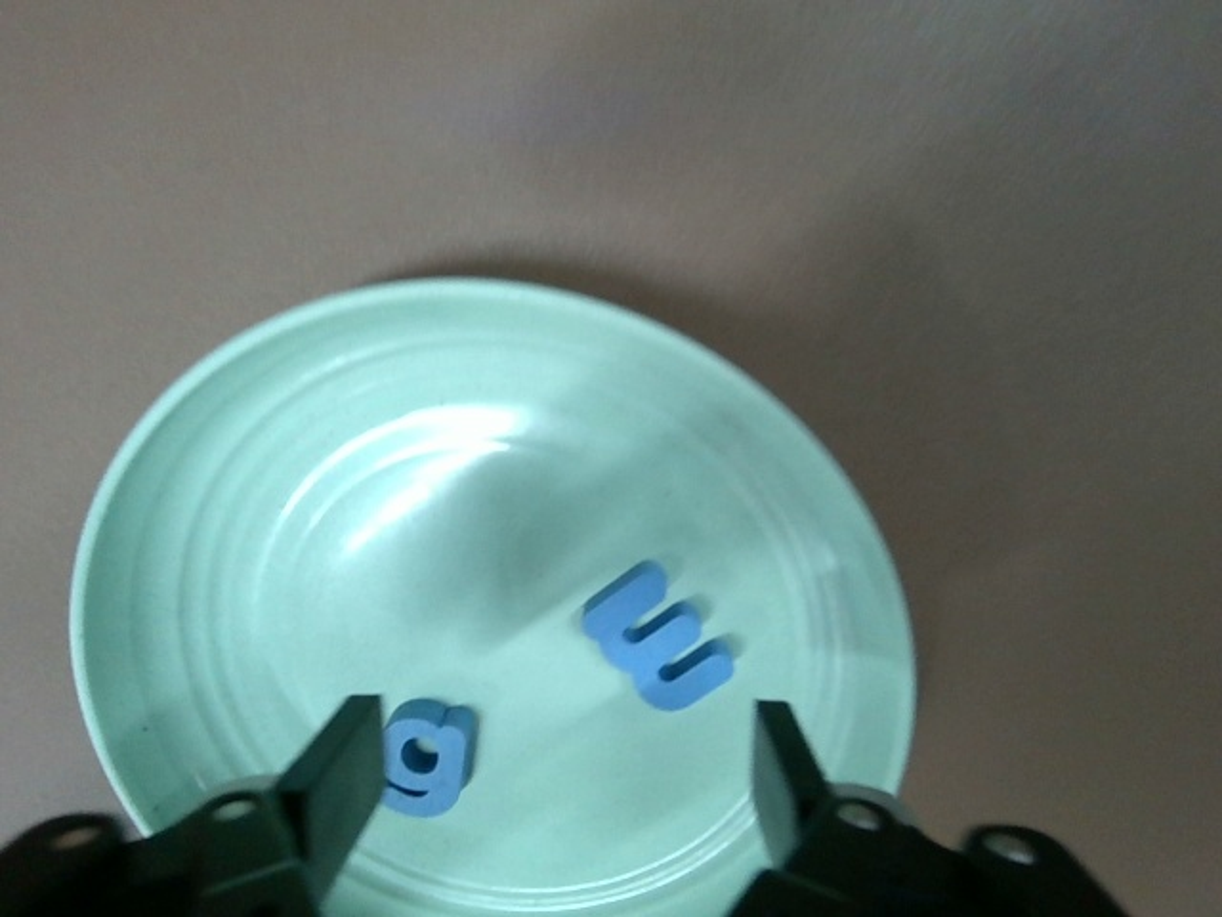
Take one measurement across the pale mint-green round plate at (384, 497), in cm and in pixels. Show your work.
Actual span ~ 18.9 cm
Opposite edges: (73, 597), (900, 597)
Span in pixels = 900 - 73 = 827 px
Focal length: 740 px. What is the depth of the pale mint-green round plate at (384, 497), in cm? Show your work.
Distance = focal length * actual span / span in pixels = 740 * 18.9 / 827 = 16.9 cm
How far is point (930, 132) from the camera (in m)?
0.157
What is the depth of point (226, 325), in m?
0.179
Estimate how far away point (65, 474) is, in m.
0.193
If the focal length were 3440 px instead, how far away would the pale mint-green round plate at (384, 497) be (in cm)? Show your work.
Distance = focal length * actual span / span in pixels = 3440 * 18.9 / 827 = 78.6 cm
